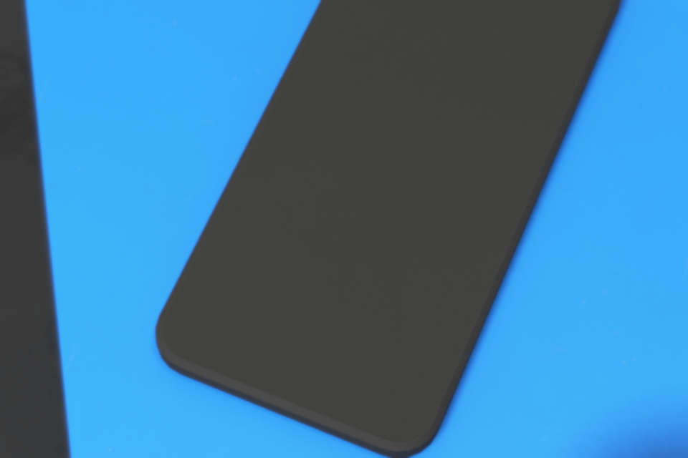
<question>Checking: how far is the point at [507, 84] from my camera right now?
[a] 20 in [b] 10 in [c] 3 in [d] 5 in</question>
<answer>[a]</answer>
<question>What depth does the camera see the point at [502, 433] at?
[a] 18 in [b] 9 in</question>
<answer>[a]</answer>
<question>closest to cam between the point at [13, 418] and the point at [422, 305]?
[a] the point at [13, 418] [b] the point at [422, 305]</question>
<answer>[b]</answer>
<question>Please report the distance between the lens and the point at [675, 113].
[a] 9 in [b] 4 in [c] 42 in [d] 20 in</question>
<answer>[d]</answer>
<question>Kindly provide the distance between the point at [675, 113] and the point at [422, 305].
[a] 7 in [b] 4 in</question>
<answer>[b]</answer>
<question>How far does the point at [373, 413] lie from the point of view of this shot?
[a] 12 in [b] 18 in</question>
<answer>[b]</answer>
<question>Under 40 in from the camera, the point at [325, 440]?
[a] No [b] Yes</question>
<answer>[b]</answer>
